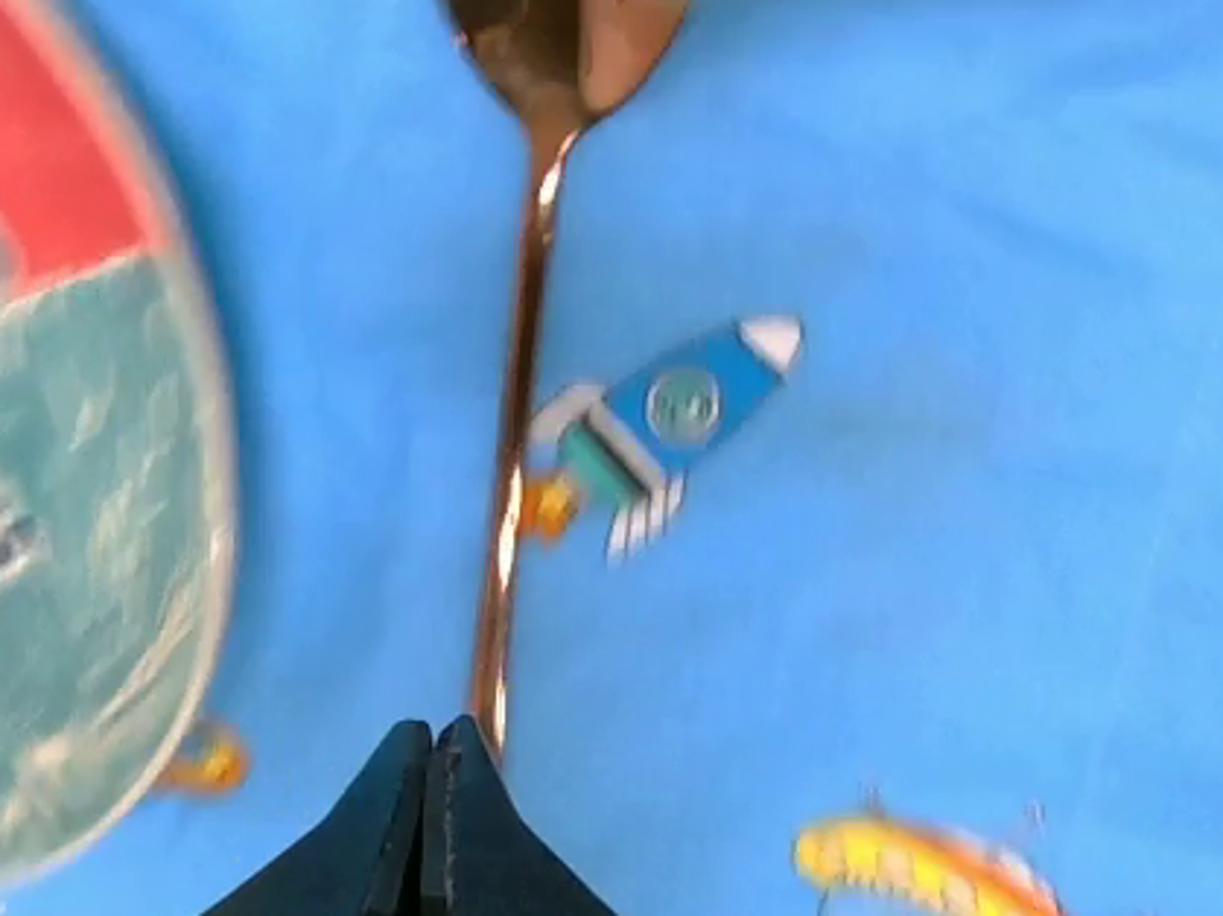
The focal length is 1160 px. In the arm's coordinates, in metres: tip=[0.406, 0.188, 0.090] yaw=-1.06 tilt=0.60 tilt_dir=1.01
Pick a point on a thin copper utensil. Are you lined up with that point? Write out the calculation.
Thin copper utensil: pixel (561, 30)
Going straight down, the gripper lands at: (561, 580)
Error right in the picture ≈ 0.000 m
Error up in the picture ≈ 0.088 m
Picture right, in the arm's axes = (cos(yaw), sin(yaw)) = (cos(-1.06), sin(-1.06)) = (0.489, -0.872)
Picture up, in the arm's axes = (-sin(yaw), cos(yaw)) = (0.872, 0.489)
Move = error right * picture right + error up * picture up = 0.000 * (0.489, -0.872) + 0.088 * (0.872, 0.489) = (0.077, 0.043) m
Target = tip + move = (0.406, 0.188) + (0.077, 0.043) = (0.483, 0.231) m
Length of the move = sqrt(0.077^2 + 0.043^2) = 0.088 m
Lined up (within 0.02 m)? 0.088 >= 0.02, so no
